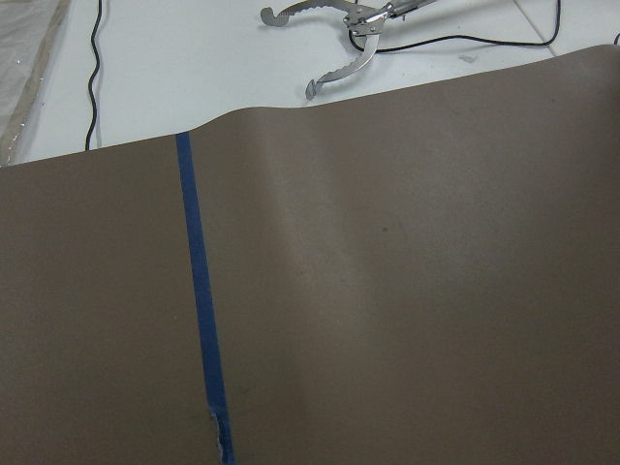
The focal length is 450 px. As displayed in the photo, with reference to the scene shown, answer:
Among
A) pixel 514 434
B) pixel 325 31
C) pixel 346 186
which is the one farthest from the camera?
pixel 325 31

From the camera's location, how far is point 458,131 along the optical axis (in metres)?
0.330

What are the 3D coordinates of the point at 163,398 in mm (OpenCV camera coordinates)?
(-80, 89, 246)

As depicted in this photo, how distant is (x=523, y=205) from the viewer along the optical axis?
0.978 feet

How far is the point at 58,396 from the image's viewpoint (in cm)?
24.9

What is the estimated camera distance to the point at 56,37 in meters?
0.551

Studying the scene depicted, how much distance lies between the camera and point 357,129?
1.093 feet

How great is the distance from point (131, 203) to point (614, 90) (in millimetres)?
368

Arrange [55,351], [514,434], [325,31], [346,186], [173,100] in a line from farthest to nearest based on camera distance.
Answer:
[325,31], [173,100], [346,186], [55,351], [514,434]

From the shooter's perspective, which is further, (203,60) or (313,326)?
(203,60)

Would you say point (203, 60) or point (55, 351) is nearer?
point (55, 351)

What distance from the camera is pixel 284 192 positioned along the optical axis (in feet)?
1.011

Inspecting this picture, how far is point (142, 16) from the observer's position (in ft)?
1.860

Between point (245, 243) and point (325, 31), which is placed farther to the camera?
point (325, 31)

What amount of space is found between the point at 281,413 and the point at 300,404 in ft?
0.037

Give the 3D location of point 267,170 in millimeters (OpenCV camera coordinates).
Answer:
(-30, -46, 317)

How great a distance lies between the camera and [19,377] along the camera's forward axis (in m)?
0.254

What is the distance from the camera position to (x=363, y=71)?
0.514 metres

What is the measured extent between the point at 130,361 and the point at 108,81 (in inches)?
14.94

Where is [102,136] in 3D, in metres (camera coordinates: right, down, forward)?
(-0.220, -0.105, 0.475)

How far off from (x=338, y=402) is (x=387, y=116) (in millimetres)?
207

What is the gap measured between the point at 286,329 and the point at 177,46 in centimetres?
42.1

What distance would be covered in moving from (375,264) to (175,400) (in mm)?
139
